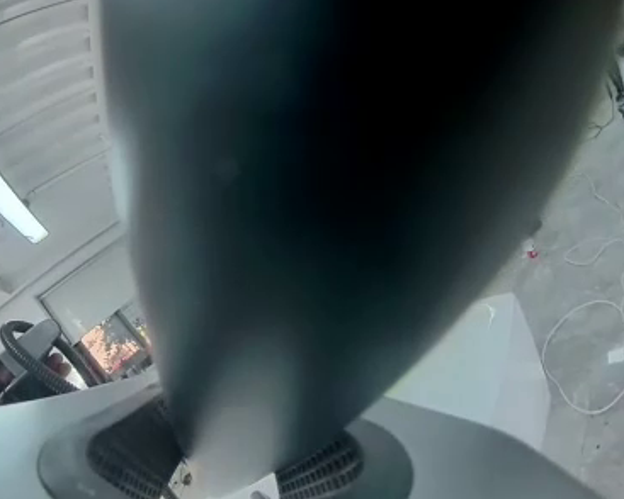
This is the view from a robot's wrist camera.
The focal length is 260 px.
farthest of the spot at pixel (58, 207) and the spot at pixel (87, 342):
the spot at pixel (87, 342)
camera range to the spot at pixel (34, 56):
0.67 m
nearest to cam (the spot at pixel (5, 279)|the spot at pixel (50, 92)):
the spot at pixel (50, 92)
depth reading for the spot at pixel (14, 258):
1.56 m
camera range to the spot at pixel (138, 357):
2.64 m
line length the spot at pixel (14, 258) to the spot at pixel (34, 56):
2.31 m
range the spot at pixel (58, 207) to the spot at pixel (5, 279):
1.23 m
